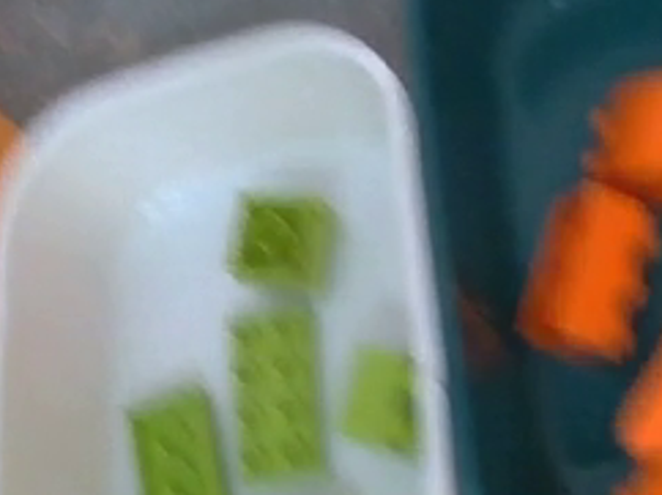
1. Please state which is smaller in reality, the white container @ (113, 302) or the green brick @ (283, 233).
The green brick.
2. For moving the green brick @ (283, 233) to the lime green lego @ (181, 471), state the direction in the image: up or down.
Down.
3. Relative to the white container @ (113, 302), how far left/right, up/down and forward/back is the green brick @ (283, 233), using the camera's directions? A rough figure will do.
71mm right, then 22mm up, then 39mm back.
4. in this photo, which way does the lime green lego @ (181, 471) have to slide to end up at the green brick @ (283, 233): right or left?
Right.
